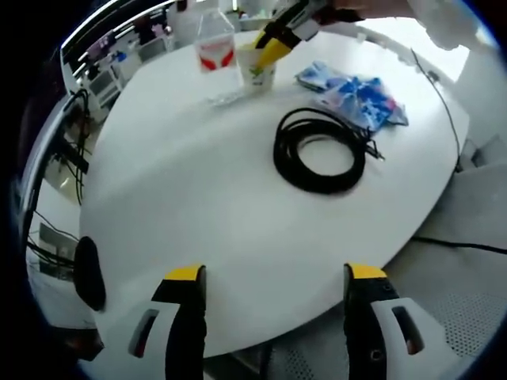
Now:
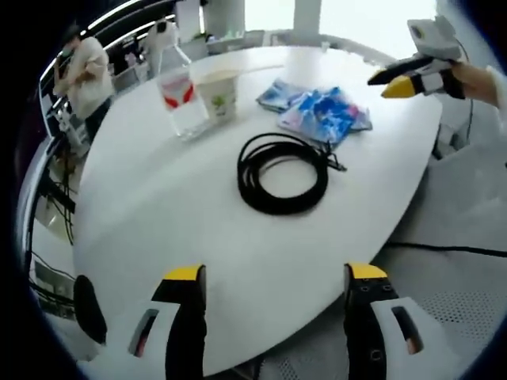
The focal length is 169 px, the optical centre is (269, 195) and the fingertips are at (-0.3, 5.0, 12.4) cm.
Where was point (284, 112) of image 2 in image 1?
[323, 92]
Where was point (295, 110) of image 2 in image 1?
[334, 92]
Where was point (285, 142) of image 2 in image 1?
[325, 120]
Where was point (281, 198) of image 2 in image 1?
[319, 174]
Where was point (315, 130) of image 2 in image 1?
[355, 115]
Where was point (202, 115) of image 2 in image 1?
[237, 82]
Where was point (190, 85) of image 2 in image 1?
[230, 49]
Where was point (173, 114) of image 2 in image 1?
[208, 77]
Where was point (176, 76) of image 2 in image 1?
[216, 39]
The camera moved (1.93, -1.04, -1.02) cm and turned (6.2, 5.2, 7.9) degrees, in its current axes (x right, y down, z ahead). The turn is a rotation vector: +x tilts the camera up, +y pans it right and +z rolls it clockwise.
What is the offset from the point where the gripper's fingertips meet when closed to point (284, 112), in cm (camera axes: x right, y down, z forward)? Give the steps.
In image 1: (323, 92)
Lens distortion: too large to triangulate
Estimated depth ≈ 26.4 cm
Right of the camera ≈ 2.5 cm
Down from the camera ≈ -14.1 cm
From the fingertips = (right, down, depth) − fingertips = (2.5, -14.1, 26.4) − (-0.3, 5.0, 12.4) = (2.8, -19.1, 14.0) cm
Would the fingertips close on that exact spot? no
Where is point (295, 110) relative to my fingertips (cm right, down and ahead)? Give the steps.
In image 1: (334, 92)
Lens distortion: too large to triangulate
Estimated depth ≈ 25.9 cm
Right of the camera ≈ 4.3 cm
Down from the camera ≈ -14.4 cm
From the fingertips = (right, down, depth) − fingertips = (4.3, -14.4, 25.9) − (-0.3, 5.0, 12.4) = (4.6, -19.4, 13.5) cm
Would the fingertips close on that exact spot? no
